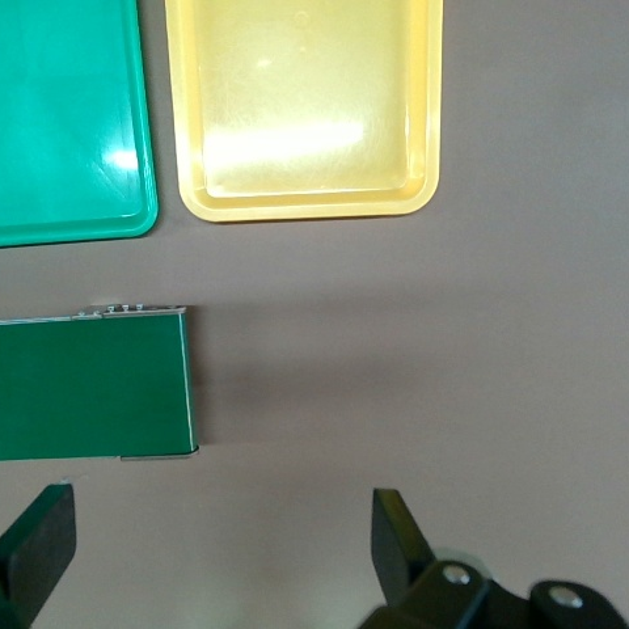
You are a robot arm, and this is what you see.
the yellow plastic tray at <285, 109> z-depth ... 21 in
